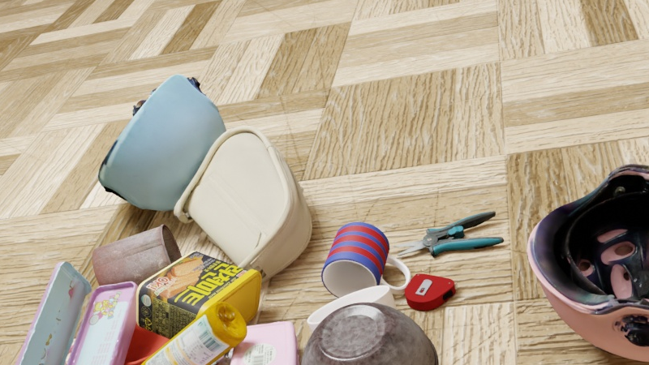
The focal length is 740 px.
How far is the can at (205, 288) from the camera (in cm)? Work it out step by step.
Edges: (137, 304), (261, 278)
Real size ≈ 16.0 cm
Size in the image = √((261 − 137)² + (304 − 278)²) = 127 px
Distance from the camera = focal length × real size ÷ size in the image = 740 × 16.0 ÷ 127 = 93.2 cm
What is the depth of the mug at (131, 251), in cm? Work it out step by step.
Edges: (94, 275), (178, 245)
Real size ≈ 12.8 cm
Size in the image = √((178 − 94)² + (275 − 245)²) = 89 px
Distance from the camera = focal length × real size ÷ size in the image = 740 × 12.8 ÷ 89 = 106.4 cm
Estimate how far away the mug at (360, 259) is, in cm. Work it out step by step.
Edges: (320, 273), (410, 274)
Real size ≈ 11.7 cm
Size in the image = √((410 − 320)² + (274 − 273)²) = 90 px
Distance from the camera = focal length × real size ÷ size in the image = 740 × 11.7 ÷ 90 = 96.2 cm
